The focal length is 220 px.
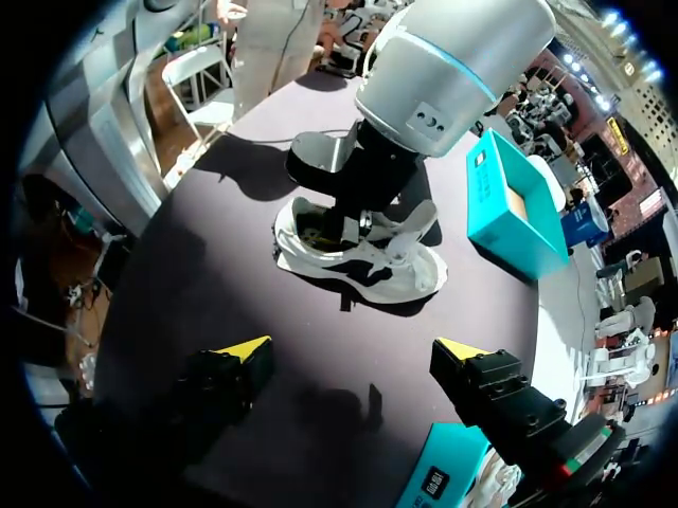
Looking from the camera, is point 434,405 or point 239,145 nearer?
point 434,405

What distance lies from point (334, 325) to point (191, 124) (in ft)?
4.258

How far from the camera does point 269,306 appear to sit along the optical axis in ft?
1.049

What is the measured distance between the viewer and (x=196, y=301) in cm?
28.6

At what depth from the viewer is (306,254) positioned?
0.939 feet

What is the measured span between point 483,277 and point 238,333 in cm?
50.6

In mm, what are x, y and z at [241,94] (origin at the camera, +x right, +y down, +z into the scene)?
(-495, -727, 683)

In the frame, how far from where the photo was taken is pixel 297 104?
512 mm

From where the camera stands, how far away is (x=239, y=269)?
0.325m

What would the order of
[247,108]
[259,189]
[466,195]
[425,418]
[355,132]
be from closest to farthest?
1. [355,132]
2. [425,418]
3. [259,189]
4. [466,195]
5. [247,108]

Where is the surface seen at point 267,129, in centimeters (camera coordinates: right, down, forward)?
(-21.1, -31.9, 44.8)

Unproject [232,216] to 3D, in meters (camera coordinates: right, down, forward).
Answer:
(-0.217, -0.078, 0.352)

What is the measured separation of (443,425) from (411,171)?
40.5 centimetres

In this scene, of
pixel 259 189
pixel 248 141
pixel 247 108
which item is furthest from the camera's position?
pixel 247 108

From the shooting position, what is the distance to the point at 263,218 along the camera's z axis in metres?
0.367

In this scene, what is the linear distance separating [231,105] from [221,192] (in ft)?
3.378

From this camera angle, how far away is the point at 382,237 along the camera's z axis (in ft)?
1.088

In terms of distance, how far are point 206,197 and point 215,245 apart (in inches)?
4.31

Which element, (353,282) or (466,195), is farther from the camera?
(466,195)

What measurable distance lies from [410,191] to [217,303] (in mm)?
450

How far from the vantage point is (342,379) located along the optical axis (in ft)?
1.011

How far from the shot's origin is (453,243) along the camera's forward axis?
463 mm

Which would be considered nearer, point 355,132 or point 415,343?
point 355,132
